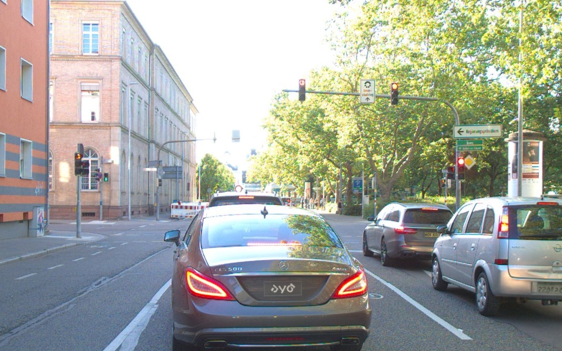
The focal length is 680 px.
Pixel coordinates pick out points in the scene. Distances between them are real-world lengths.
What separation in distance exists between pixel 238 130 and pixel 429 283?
3616 cm

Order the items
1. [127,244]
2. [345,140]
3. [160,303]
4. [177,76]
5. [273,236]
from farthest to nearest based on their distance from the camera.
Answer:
[177,76] > [345,140] > [127,244] > [160,303] > [273,236]

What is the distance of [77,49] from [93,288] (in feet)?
116

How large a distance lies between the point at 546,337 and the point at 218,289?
4.30 m

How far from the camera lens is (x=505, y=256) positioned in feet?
29.6

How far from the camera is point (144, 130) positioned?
53835 mm

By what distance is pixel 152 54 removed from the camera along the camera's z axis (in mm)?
56741

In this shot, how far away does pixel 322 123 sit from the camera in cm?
6578

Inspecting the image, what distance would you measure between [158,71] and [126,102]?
44.7 ft

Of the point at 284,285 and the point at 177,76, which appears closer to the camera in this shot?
the point at 284,285

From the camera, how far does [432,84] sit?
46072mm

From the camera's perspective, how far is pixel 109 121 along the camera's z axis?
44117 millimetres

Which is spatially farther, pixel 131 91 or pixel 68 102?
pixel 131 91

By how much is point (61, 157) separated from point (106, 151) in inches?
115

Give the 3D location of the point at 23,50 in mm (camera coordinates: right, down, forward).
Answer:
(-9247, -4303, 24362)

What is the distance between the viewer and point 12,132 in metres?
23.2

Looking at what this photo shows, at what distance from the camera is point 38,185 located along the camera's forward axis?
25.9 meters

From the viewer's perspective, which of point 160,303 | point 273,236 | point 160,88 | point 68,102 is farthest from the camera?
point 160,88

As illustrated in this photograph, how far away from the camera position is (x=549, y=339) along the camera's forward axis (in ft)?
25.0

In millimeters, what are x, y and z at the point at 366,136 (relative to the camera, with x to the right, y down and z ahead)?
(6919, -3042, 55032)

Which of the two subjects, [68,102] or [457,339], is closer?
[457,339]

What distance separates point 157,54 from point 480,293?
168 feet

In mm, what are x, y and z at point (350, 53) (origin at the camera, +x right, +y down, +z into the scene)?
(5057, -8446, 49696)
